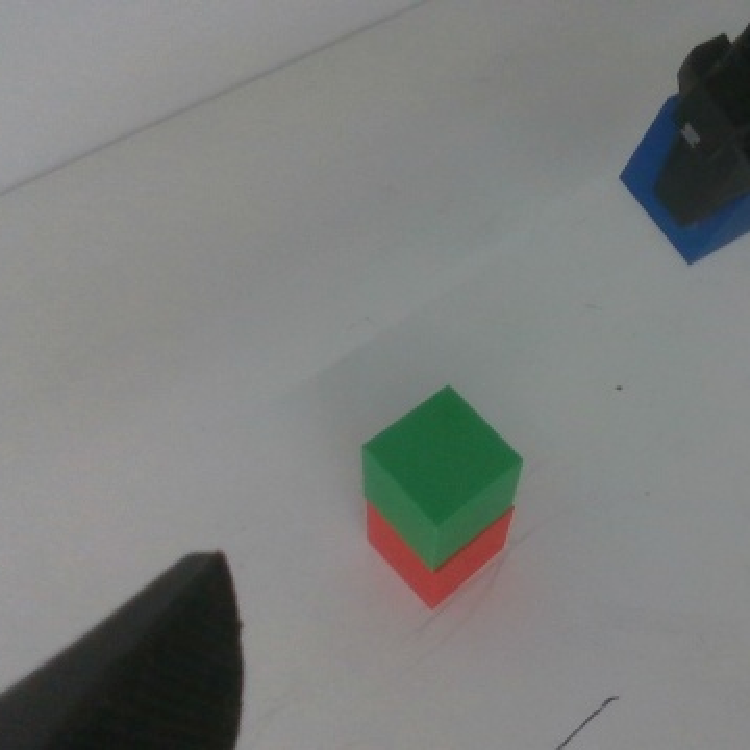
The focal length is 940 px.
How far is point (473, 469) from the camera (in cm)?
40.0
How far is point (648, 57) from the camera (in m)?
0.74
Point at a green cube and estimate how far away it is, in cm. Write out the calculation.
Position in the image: (440, 461)
Edges: (395, 423), (486, 526)
Span in the image = sqrt((486 - 395)^2 + (526 - 423)^2) = 137 px
Real span: about 6.4 cm
Distance = focal length * real span / span in the image = 940 * 6.4 / 137 = 43.9 cm
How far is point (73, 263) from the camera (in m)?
0.59
